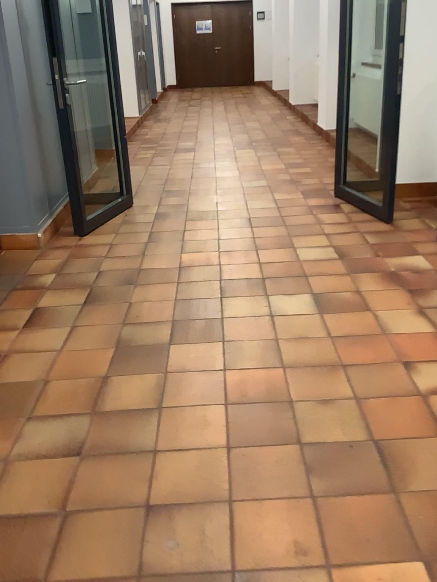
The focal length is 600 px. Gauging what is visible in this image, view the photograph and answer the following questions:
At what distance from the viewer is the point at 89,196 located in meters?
4.52

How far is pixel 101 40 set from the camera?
4.48m

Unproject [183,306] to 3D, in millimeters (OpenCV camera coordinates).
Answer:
(-178, 82, 3114)

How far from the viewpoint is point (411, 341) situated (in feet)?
8.80

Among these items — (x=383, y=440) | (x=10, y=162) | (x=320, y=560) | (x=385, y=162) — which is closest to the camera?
(x=320, y=560)

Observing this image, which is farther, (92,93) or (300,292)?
(92,93)

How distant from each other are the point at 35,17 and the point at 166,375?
103 inches

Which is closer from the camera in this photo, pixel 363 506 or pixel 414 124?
pixel 363 506

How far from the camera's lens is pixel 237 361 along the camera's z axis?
8.52ft

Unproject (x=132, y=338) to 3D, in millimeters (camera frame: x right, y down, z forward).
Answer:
(-398, 219, 2822)

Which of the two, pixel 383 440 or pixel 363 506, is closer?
pixel 363 506

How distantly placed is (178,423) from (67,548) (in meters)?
0.62

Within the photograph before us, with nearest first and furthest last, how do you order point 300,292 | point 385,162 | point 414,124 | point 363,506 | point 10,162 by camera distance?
point 363,506, point 300,292, point 10,162, point 385,162, point 414,124

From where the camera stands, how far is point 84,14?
423 centimetres

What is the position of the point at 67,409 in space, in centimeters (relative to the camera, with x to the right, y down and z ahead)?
(-57, 45, 233)

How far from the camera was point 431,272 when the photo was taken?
11.1 ft

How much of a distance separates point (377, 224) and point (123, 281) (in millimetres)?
1856

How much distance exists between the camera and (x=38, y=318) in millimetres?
3099

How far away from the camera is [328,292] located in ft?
10.5

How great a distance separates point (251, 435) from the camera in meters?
2.14

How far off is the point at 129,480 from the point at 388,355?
48.8 inches

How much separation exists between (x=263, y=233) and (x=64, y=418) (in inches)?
87.2

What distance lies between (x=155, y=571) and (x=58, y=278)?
227 centimetres
